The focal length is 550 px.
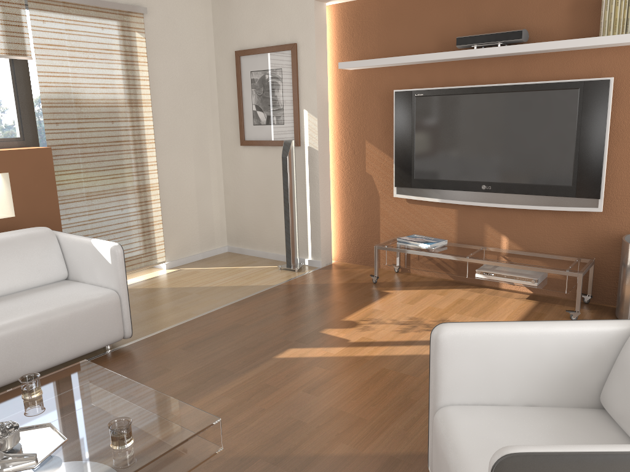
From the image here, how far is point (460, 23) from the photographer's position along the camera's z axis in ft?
13.5

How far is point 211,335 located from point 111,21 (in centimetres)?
272

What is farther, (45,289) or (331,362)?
(45,289)

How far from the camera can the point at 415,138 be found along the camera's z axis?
173 inches

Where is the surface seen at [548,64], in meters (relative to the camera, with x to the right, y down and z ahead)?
(1.62, -1.20, 3.79)

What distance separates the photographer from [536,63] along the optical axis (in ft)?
12.6

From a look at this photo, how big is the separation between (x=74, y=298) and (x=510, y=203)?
9.99 feet

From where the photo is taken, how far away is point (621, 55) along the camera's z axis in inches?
139

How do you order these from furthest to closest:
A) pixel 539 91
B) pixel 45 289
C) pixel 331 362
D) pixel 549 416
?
pixel 539 91
pixel 45 289
pixel 331 362
pixel 549 416

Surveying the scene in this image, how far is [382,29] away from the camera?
4493 mm

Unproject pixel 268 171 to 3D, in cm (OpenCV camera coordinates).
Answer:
(-44, -62, 521)

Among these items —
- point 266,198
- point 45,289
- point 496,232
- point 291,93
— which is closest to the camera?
point 45,289

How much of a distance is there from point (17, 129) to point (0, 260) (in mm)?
1366

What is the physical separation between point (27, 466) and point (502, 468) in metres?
1.46

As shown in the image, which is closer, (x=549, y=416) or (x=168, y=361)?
(x=549, y=416)

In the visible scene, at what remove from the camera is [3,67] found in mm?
4055

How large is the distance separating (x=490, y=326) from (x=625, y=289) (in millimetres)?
2139

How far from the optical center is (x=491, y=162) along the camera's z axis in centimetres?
407

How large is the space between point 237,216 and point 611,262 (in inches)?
134

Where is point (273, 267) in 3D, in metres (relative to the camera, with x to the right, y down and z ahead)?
(-0.39, 0.29, 5.08)

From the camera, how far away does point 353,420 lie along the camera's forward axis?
251 cm

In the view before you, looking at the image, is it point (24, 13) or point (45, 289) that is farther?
point (24, 13)

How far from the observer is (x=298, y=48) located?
15.5 ft
